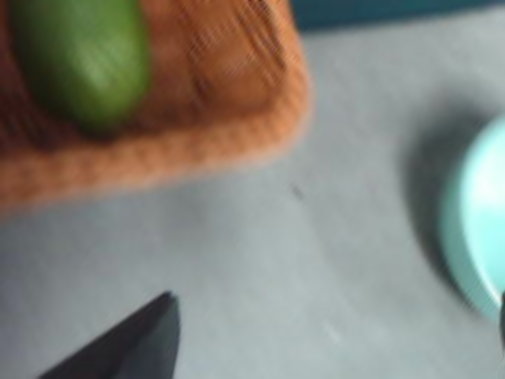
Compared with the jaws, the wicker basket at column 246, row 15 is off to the left.
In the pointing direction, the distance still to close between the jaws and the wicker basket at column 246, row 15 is 0.210 m.
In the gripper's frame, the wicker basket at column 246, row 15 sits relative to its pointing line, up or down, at 0.019 m up.
